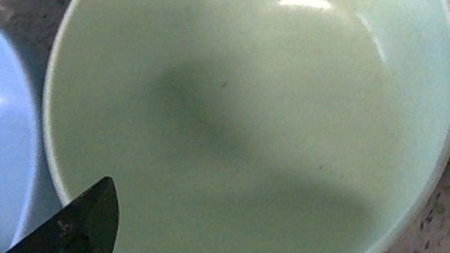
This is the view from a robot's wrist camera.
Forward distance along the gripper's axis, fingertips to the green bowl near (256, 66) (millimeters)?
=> 116
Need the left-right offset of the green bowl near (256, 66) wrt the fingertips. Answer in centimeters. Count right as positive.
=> -2.0
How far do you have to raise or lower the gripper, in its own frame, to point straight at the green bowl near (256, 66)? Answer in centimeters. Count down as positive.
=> 4.0
